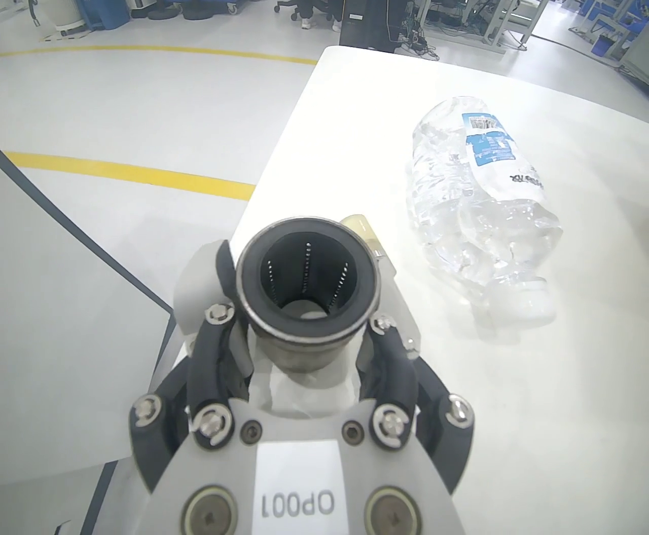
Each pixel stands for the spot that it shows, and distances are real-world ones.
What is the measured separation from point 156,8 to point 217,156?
2.837 metres

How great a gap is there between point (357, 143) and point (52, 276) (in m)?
0.464

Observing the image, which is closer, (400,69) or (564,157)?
(564,157)

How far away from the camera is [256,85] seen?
1577 millimetres

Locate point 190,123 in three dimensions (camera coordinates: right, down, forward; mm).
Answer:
(-651, -775, 1310)

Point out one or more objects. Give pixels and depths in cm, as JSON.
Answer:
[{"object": "cylinder", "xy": [308, 284], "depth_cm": 12.5}]

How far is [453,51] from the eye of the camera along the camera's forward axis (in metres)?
2.241

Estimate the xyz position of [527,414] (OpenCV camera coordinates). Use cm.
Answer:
(12.2, 8.5, 12.6)

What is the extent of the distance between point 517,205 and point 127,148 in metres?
1.569

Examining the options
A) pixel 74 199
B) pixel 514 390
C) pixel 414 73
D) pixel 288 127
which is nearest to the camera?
pixel 514 390

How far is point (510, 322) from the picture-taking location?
0.423ft

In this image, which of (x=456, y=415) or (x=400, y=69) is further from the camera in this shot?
(x=400, y=69)

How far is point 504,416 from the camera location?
0.125 metres

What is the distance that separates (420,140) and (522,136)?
0.667 ft

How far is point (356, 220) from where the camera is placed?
0.158 metres

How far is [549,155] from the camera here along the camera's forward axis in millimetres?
266

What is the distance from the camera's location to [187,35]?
2.045 metres

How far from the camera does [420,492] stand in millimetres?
48
